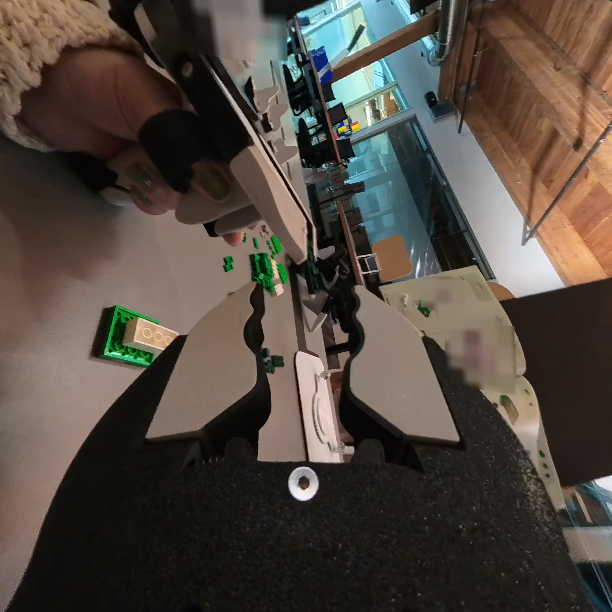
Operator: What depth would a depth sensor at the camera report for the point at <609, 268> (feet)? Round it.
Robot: around 10 ft
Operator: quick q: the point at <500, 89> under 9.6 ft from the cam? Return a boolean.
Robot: false
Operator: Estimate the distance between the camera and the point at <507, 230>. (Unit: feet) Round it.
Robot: around 12 ft
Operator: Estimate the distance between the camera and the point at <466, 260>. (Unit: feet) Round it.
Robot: around 13 ft
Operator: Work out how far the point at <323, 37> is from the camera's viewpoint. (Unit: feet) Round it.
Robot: around 14 ft
